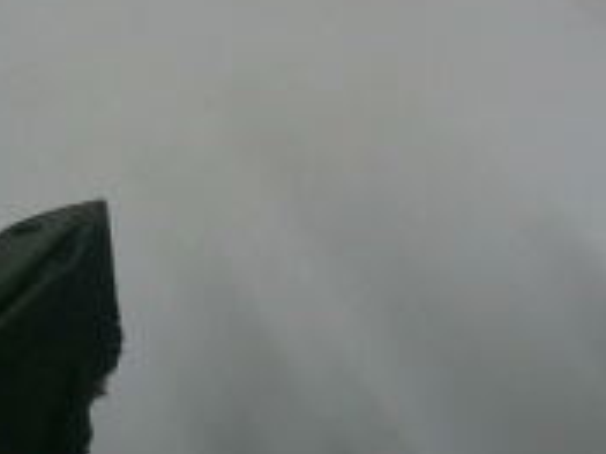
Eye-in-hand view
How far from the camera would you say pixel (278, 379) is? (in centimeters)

~16 centimeters.

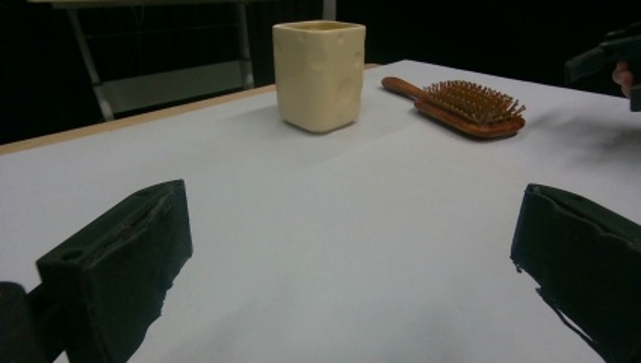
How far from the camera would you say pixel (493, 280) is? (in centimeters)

~20 centimeters.

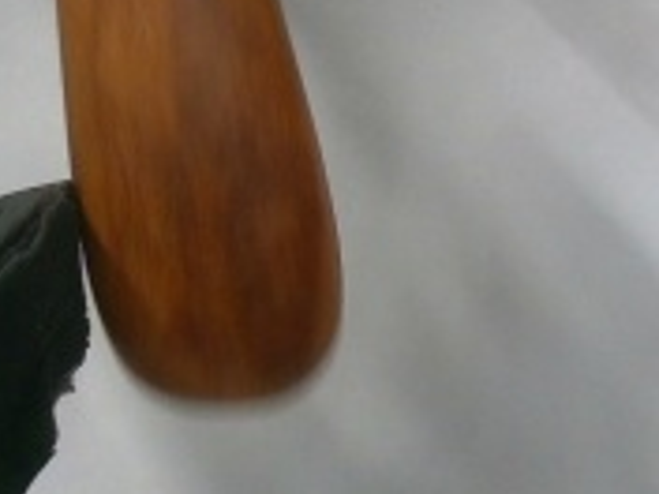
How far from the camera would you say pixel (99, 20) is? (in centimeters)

~9 centimeters.

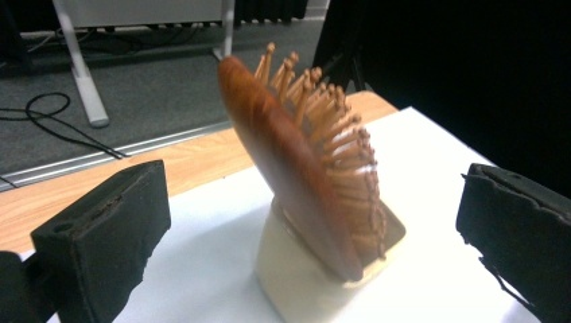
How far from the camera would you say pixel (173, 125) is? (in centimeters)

~132 centimeters.

